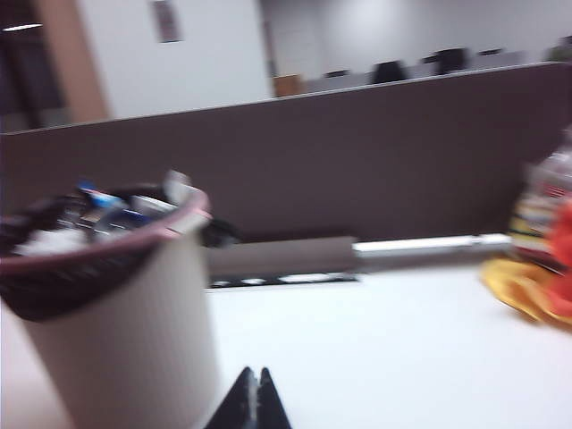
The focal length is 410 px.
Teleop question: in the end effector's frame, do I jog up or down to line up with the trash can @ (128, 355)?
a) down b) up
a) down

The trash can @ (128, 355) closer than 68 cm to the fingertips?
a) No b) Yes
b) Yes

